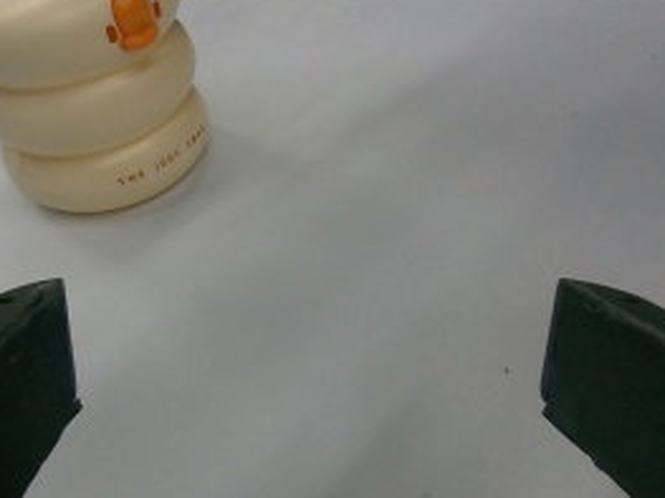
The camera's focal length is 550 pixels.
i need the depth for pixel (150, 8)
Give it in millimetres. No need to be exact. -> 206
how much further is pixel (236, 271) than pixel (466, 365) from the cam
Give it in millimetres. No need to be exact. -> 33
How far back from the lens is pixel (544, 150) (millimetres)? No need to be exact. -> 279
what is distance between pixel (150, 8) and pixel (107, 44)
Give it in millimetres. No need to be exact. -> 22
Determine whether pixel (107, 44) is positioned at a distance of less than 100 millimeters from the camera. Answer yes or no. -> no
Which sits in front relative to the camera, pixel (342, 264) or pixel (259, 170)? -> pixel (342, 264)
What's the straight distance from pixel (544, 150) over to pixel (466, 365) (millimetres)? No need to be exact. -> 132
